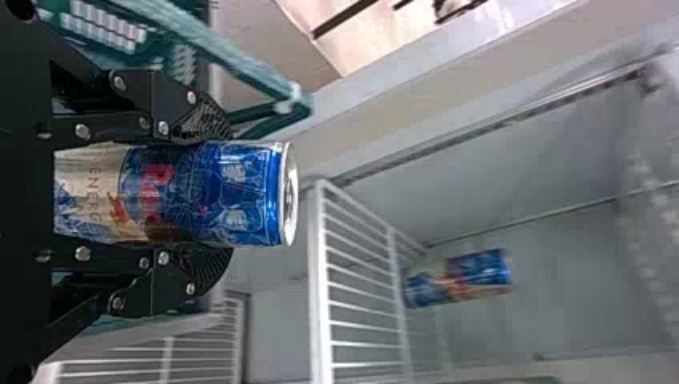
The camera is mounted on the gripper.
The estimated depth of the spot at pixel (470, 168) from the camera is 372 millimetres.
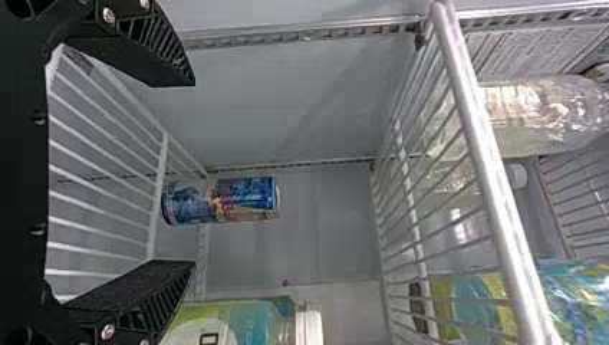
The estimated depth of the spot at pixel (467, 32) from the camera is 267 millimetres.
